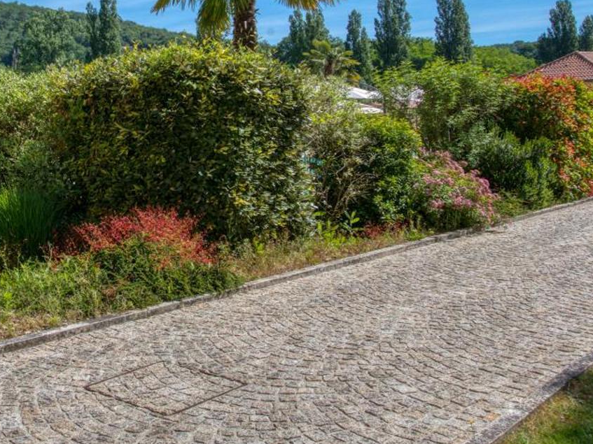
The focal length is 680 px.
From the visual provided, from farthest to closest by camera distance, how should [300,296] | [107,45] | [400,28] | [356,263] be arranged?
[400,28] → [107,45] → [356,263] → [300,296]

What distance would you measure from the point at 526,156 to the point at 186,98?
8.09 metres

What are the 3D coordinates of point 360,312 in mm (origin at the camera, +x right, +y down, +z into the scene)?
(520, 786, 6550)

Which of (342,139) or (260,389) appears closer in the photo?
(260,389)

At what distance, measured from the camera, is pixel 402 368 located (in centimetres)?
519

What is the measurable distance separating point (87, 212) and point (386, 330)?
410 cm

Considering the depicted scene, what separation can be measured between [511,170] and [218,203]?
7.55 metres

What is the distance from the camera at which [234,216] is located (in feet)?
26.2

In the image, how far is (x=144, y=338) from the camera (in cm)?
557

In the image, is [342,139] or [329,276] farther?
[342,139]

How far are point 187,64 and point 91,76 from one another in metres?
1.38

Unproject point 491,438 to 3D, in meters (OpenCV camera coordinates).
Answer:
(0.99, 1.13, 4.13)

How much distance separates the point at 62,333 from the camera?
545cm

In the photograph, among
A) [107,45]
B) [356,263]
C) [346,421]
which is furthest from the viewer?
[107,45]

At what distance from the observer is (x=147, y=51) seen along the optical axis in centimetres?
822

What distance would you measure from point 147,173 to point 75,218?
4.08 feet

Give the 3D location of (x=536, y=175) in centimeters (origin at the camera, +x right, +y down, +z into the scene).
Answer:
(428, -95, 1367)

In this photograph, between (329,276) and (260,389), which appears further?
(329,276)

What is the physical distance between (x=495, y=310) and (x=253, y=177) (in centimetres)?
286

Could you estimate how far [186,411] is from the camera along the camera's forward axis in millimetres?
4237

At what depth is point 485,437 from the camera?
415 cm

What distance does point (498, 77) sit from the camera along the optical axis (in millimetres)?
14750

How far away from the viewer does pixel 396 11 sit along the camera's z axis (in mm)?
68744
